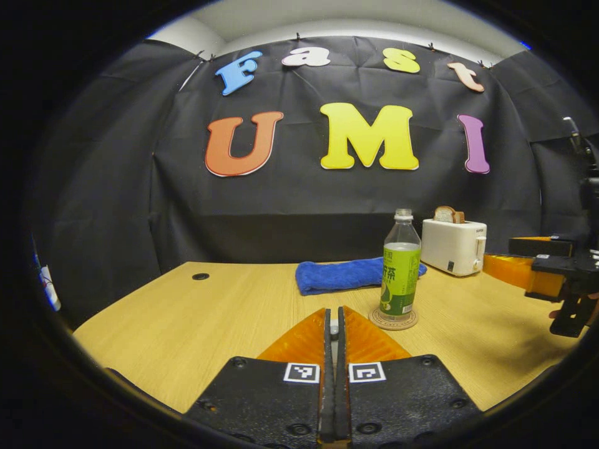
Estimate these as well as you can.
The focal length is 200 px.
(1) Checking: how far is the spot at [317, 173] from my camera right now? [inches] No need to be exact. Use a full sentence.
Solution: Seen from the camera, the spot at [317, 173] lies at a depth of 25 in.
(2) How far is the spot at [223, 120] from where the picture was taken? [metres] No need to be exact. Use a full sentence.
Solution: The camera sees the spot at [223, 120] at a depth of 0.66 m.
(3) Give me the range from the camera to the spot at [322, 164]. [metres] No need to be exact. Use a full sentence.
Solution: The camera is separated from the spot at [322, 164] by 0.64 m.
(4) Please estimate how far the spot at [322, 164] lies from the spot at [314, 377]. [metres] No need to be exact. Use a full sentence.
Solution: The distance separating the spot at [322, 164] and the spot at [314, 377] is roughly 0.65 m.
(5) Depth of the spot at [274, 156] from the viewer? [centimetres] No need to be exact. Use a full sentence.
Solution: From the lens, the spot at [274, 156] is about 65 cm away.
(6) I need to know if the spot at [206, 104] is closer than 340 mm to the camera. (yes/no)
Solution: no
